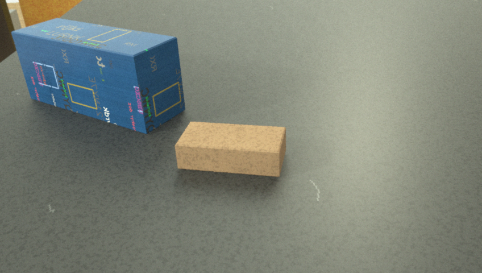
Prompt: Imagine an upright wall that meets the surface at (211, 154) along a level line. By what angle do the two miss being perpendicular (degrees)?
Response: 90

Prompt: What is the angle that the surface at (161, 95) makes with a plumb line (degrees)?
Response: 0

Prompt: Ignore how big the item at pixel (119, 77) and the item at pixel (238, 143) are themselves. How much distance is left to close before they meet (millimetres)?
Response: 35

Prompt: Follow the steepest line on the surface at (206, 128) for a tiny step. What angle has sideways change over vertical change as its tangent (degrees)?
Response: 90

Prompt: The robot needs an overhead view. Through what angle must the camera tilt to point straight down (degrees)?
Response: 61

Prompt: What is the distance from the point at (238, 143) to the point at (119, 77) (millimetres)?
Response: 93

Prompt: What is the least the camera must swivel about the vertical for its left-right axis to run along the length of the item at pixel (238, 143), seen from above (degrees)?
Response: 12

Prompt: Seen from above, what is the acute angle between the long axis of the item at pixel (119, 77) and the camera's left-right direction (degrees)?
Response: 33

